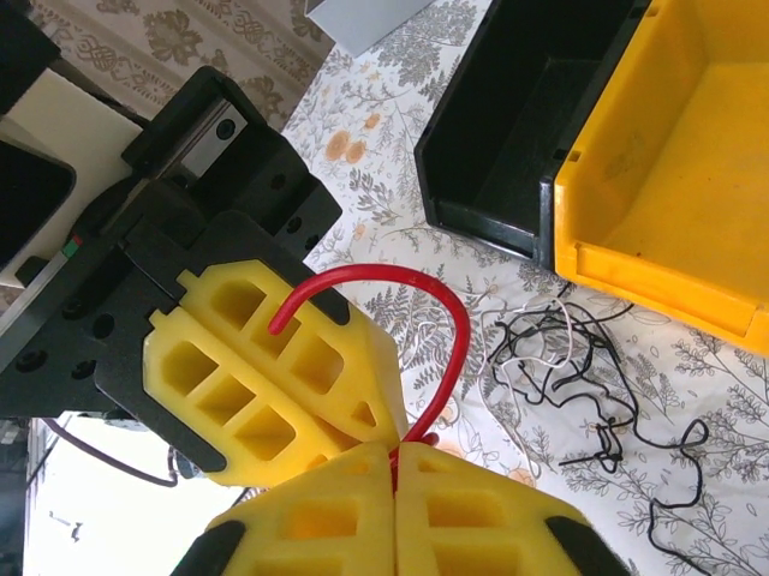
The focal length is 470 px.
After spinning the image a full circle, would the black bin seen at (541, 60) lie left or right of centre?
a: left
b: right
b
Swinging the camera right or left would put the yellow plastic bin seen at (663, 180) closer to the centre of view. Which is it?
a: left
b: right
b
